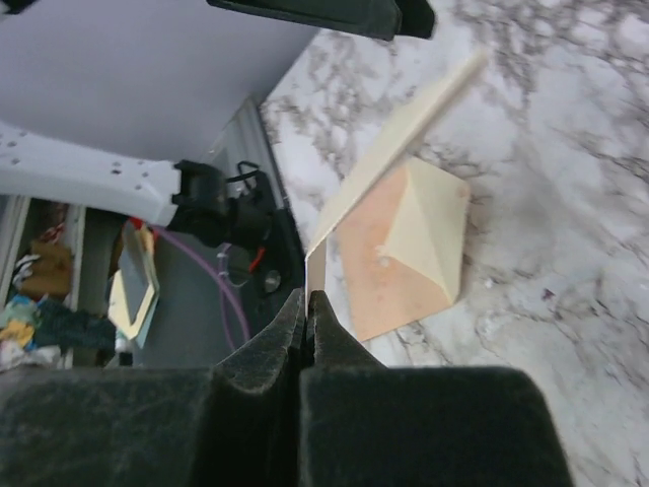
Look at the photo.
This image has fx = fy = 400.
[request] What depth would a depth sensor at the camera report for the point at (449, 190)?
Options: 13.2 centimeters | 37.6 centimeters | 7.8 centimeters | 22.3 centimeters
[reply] 37.6 centimeters
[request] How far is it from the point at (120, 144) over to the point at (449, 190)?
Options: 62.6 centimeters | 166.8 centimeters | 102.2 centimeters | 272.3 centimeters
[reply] 62.6 centimeters
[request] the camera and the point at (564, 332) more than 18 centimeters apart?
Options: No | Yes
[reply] Yes
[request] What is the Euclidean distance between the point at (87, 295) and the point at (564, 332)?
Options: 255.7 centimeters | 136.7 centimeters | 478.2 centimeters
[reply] 255.7 centimeters
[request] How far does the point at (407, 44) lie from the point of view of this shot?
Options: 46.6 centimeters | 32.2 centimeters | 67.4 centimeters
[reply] 46.6 centimeters
